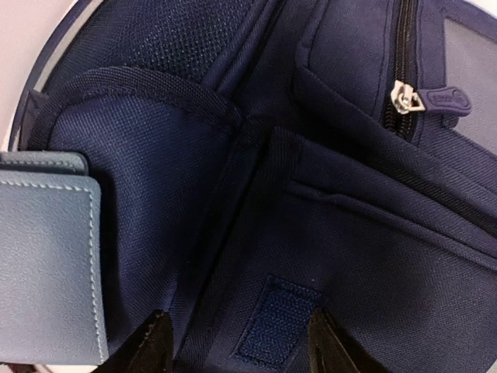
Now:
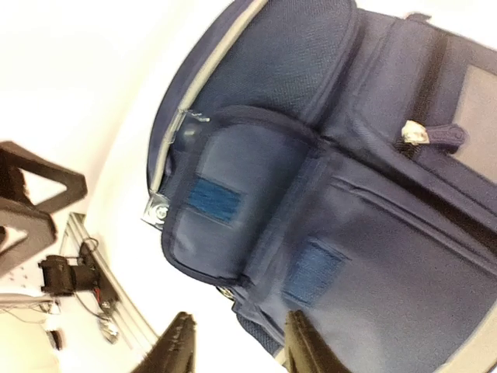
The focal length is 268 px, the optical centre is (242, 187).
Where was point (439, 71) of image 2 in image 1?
[416, 20]
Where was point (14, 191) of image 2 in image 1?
moved
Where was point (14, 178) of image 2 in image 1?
moved
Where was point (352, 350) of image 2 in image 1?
out of view
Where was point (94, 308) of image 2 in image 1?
out of view
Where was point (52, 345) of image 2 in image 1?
out of view
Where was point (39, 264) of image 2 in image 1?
out of view
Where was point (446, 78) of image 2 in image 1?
[426, 28]
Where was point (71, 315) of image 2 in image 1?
out of view
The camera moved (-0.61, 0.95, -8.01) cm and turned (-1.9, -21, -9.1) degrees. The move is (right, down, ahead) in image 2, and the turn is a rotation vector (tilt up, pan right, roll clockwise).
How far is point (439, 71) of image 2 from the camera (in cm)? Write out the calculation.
Same point in image 1: (416, 20)
Lens distortion: too large to triangulate
Estimated depth ≈ 13.3 cm
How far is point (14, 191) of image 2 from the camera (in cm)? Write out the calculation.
Same point in image 1: it moved, so can't triangulate
Estimated depth ≈ 14.3 cm
